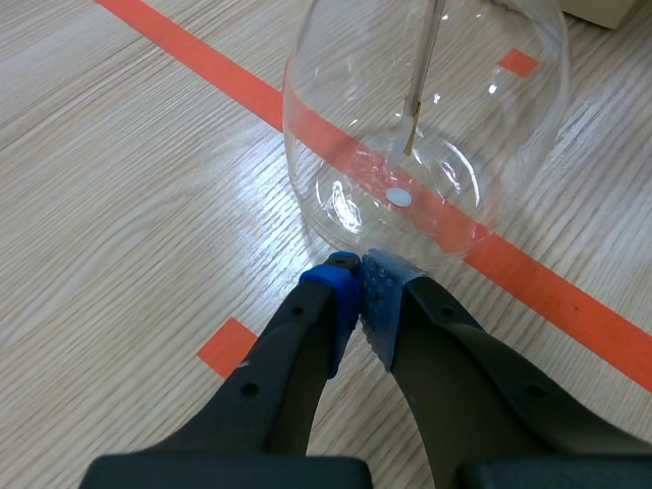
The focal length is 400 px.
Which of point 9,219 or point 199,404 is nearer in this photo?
point 199,404

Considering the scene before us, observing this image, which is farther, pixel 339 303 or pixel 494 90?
pixel 494 90

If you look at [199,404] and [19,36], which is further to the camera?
[19,36]

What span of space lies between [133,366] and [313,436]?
7.5cm

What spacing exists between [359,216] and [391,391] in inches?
2.98

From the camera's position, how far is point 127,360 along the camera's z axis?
0.157 m

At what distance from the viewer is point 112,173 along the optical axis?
7.79 inches

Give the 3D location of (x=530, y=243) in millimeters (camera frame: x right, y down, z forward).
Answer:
(86, -4, 171)

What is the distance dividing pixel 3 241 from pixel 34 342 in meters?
0.056

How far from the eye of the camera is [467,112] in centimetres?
20.5

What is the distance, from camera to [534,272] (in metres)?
0.165

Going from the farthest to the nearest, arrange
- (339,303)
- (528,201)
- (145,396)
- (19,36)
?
(19,36) → (528,201) → (145,396) → (339,303)

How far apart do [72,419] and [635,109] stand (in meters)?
0.290

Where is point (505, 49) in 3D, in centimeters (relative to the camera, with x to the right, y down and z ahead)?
(10.0, -11.6, 22.5)

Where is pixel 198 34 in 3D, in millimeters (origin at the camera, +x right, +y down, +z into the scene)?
(-80, -134, 243)

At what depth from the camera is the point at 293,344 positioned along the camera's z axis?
3.77 inches

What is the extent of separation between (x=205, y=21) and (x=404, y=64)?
12.8 centimetres

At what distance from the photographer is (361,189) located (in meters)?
0.186

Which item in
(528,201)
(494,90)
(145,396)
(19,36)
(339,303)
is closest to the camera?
(339,303)

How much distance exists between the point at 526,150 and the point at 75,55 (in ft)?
0.861

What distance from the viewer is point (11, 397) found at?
0.152 metres

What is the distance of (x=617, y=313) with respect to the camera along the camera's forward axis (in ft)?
0.511

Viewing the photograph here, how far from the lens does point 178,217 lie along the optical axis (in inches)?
7.27
